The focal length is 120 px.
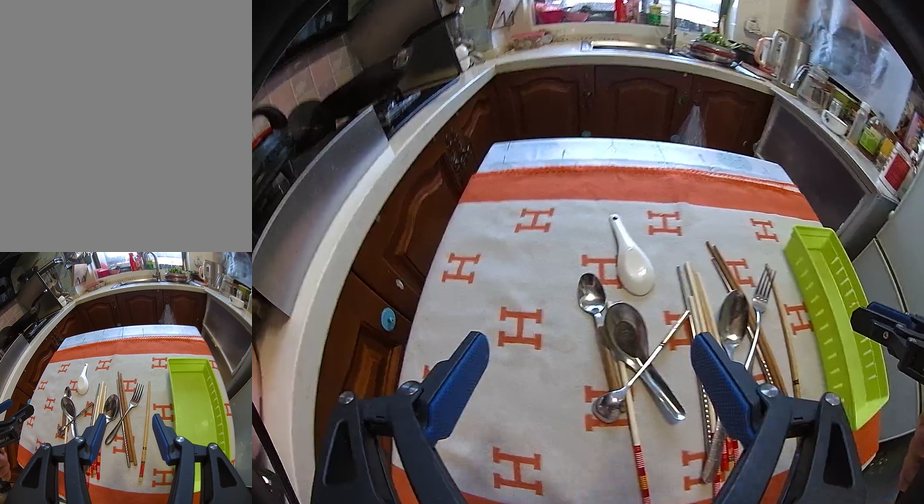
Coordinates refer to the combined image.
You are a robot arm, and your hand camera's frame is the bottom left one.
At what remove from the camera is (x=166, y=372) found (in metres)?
0.313

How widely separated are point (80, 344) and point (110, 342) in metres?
0.152

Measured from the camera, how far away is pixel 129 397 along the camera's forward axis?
0.290 m

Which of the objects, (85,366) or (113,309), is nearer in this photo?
(85,366)

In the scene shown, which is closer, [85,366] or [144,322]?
[85,366]

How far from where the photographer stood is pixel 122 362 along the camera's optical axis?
0.367 metres

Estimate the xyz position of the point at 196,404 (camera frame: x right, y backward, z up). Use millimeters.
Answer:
(168, -240, -61)

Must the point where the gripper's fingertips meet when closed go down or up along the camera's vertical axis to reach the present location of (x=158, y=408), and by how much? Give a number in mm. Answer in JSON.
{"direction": "down", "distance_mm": 26}

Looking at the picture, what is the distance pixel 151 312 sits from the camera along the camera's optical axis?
86.7 centimetres

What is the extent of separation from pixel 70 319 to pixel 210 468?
103.6 centimetres

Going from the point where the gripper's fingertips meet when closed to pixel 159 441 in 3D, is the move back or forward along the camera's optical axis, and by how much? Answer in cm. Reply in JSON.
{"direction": "back", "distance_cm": 4.0}

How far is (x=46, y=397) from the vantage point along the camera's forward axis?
0.350 m

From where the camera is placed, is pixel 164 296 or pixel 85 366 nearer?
pixel 85 366

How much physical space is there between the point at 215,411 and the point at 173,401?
0.115 meters

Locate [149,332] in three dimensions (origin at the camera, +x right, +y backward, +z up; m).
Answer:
(0.091, -0.444, 0.182)

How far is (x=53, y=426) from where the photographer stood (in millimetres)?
280

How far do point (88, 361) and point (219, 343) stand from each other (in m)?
0.817

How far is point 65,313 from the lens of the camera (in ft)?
2.295

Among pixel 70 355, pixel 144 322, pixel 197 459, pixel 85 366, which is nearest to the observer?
pixel 197 459

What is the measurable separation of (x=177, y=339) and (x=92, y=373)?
317 millimetres

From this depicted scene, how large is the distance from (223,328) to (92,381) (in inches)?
32.16

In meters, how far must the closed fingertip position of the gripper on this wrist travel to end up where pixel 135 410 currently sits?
0.145

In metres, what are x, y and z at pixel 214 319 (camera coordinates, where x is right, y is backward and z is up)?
(0.634, -0.600, 0.440)

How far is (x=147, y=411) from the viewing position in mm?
258

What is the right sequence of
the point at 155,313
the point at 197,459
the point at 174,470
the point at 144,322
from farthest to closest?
the point at 144,322 → the point at 155,313 → the point at 174,470 → the point at 197,459

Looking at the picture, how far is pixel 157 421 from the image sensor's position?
101 mm

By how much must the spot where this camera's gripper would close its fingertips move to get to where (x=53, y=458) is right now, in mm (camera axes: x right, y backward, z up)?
(-58, 68, -12)
